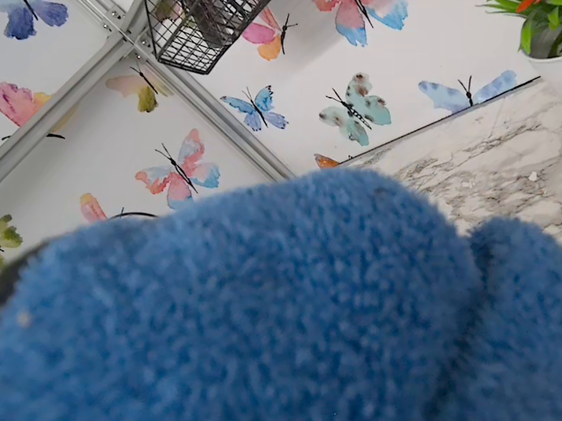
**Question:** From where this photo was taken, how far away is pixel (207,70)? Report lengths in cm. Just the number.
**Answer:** 66.4

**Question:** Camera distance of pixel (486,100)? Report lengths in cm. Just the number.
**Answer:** 62.3

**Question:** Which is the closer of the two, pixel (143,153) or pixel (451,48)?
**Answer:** pixel (451,48)

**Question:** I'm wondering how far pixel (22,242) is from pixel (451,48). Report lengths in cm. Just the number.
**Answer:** 68.9

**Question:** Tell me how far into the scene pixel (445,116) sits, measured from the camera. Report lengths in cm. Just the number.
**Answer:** 69.4

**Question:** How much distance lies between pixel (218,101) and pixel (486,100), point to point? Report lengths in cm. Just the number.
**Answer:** 51.8

